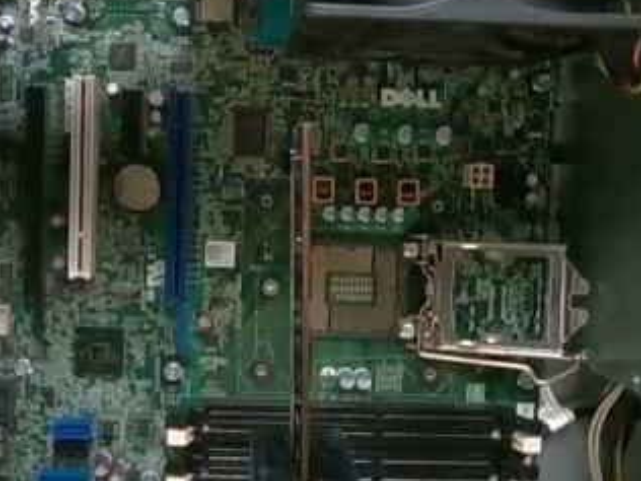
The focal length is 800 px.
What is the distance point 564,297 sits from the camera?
342mm

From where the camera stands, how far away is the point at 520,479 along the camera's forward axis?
0.357 meters

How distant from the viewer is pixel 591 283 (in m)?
0.341

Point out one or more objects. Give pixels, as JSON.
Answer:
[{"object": "ram", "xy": [305, 299]}]

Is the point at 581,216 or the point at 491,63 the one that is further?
the point at 581,216

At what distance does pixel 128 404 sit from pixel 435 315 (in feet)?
0.461

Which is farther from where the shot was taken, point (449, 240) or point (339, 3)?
point (449, 240)

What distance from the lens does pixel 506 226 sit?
361mm

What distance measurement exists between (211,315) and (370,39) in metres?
0.154

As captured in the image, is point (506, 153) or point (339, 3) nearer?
point (339, 3)

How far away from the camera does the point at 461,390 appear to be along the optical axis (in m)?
0.368

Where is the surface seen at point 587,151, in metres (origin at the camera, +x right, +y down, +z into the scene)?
(0.112, -0.038, 0.349)

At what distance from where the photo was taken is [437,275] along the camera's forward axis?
0.354 m

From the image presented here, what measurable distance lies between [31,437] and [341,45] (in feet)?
0.722

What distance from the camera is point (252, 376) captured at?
1.172 ft

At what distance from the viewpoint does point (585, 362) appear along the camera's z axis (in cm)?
34.5

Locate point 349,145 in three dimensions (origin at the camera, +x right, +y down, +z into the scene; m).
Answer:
(0.012, -0.042, 0.351)

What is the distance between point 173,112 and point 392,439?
172 mm
